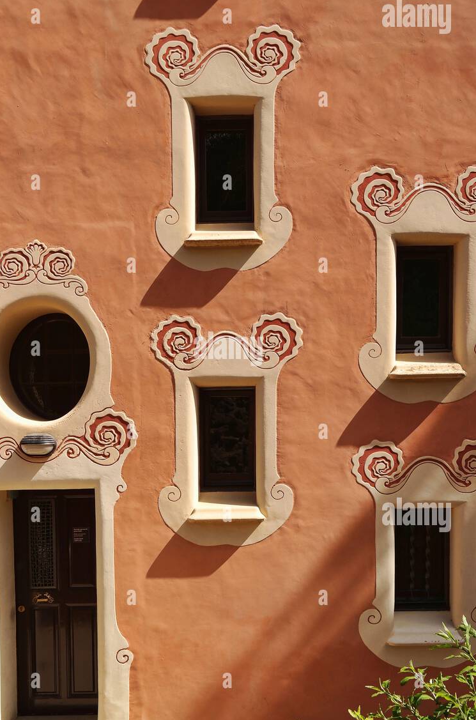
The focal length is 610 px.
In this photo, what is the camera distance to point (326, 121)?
5.48m

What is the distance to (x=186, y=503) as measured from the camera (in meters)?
5.39

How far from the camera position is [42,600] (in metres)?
5.86

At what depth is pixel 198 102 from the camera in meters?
5.53

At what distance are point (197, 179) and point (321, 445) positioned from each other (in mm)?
2705

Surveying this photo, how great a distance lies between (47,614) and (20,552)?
0.67m

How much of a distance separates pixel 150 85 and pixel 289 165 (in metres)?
1.41

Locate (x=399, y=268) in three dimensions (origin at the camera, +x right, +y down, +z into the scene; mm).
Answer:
(1512, -853, 5776)

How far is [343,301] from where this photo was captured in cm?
549

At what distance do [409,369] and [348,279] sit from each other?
97cm

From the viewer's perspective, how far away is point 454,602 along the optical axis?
5544 mm

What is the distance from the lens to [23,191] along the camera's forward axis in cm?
545

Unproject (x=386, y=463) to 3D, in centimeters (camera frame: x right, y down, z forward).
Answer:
(133, 93, 547)

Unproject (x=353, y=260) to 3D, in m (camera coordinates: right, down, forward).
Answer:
(1.03, -0.88, 5.49)

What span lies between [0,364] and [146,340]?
1466 mm

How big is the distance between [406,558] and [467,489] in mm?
881

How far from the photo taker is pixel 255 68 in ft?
17.9

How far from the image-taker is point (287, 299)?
547cm
